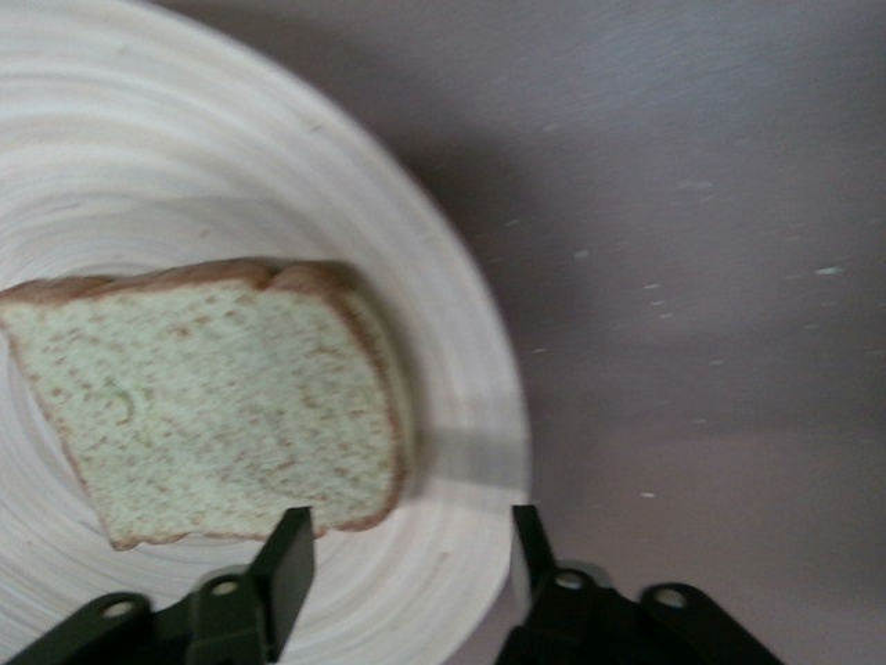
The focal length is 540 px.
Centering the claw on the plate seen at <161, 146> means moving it 7.9 cm to the left and 11.8 cm up.
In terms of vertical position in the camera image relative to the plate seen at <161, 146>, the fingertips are further down.
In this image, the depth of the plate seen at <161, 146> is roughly 16.7 cm.
